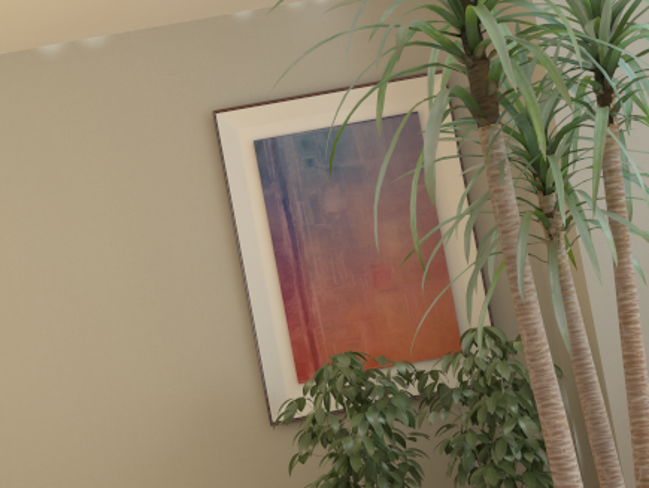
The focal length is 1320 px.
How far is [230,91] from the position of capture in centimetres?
729

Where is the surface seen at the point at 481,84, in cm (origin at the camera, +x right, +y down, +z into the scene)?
(30, -30, 253)

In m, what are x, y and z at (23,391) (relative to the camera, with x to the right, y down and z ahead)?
(-1.63, 0.80, 7.09)

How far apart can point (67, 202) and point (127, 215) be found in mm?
332

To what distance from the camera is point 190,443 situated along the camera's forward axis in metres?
7.09

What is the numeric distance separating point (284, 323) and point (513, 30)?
1.97 m

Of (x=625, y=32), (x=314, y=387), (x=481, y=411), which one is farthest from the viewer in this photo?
(x=314, y=387)

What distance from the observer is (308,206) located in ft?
23.6

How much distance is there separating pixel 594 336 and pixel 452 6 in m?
4.02

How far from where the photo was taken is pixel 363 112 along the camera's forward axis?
287 inches

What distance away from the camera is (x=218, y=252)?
7.20 m

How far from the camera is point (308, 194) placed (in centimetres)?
721

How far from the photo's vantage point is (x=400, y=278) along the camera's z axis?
23.5 feet

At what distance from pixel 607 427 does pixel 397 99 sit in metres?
4.86

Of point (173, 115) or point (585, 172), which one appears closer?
point (585, 172)

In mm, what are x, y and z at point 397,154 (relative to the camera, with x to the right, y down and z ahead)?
(400, -485, 7243)

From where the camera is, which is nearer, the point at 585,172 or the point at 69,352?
the point at 585,172

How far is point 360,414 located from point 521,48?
3.70m

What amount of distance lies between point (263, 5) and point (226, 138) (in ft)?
2.48

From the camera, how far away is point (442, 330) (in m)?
7.15

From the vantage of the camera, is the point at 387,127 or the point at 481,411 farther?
the point at 387,127

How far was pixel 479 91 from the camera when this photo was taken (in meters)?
2.53

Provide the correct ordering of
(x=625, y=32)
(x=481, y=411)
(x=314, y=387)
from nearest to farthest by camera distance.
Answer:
1. (x=625, y=32)
2. (x=481, y=411)
3. (x=314, y=387)
